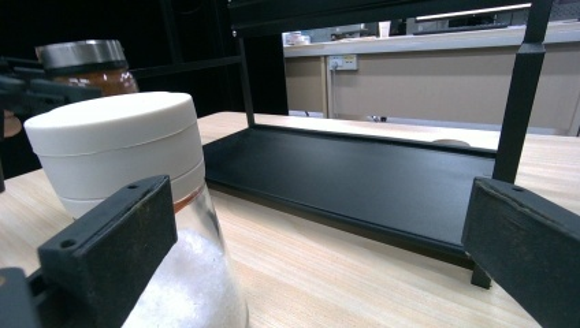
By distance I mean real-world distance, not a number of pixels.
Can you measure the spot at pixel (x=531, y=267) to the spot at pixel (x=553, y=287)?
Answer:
0.004 meters
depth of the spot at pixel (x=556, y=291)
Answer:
0.049 meters
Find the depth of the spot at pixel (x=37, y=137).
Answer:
0.061 meters
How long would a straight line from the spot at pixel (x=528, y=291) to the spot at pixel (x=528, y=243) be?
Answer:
0.009 meters
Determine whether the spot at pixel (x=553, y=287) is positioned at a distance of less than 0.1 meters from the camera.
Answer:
Yes
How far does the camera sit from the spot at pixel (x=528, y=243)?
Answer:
0.052 meters
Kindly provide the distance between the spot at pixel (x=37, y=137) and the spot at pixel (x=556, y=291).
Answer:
0.100 meters
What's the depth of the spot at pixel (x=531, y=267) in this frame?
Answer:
0.052 meters
